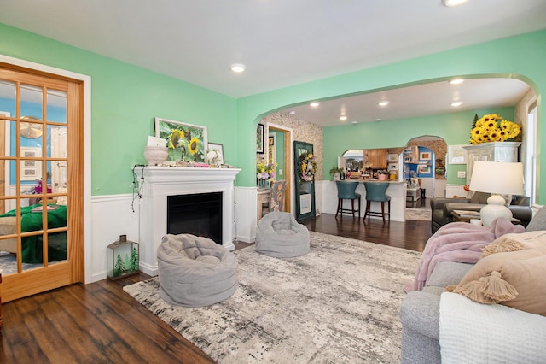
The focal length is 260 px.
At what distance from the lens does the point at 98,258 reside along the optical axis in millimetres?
2865

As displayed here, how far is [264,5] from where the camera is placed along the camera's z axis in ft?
6.48

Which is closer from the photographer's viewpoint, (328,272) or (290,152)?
(328,272)

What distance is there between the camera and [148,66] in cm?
312

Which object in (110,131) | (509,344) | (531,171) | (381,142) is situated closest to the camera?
(509,344)

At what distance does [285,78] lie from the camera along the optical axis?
348 centimetres

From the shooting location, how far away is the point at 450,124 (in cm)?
570

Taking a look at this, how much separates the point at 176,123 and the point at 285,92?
1607mm

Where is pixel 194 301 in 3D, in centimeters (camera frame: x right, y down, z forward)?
(-68, 102, 226)

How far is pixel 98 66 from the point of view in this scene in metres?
2.82

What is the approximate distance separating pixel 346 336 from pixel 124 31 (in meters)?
3.10

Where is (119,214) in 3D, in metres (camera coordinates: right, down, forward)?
(-1.76, 0.38, 3.01)

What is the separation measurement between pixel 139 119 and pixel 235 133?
1.60 metres

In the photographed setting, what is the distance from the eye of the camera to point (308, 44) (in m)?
2.58

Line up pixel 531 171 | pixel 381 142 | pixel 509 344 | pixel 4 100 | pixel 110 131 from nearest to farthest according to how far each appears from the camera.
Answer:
pixel 509 344 < pixel 4 100 < pixel 110 131 < pixel 531 171 < pixel 381 142

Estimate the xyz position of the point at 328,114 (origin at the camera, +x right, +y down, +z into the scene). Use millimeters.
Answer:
(1210, -1491, 5777)

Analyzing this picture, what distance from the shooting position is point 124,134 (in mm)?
3039

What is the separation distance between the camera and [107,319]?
2.10 metres

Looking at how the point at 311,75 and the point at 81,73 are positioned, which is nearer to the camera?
the point at 81,73

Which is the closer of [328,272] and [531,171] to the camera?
[328,272]

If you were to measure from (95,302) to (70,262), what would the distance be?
2.24 feet

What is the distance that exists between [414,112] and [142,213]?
549cm

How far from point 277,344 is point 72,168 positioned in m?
2.64
